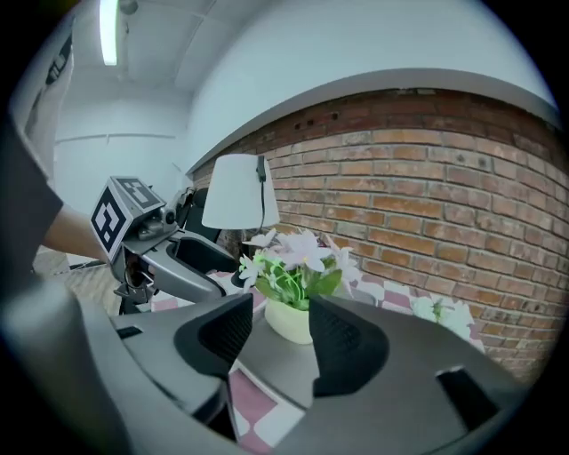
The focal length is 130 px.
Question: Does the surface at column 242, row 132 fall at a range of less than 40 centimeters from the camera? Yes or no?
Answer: no

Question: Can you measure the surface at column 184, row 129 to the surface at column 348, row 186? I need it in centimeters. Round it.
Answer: 274 centimeters

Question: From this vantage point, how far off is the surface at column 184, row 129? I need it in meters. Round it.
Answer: 1.67 meters

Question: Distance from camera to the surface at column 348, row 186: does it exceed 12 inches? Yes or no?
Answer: yes

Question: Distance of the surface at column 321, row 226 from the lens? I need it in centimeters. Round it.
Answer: 55 centimeters

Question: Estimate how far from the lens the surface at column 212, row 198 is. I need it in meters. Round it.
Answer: 0.28 meters

